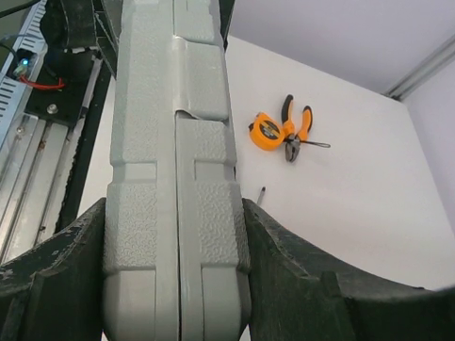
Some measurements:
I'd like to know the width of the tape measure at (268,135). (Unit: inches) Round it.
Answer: Roughly 2 in
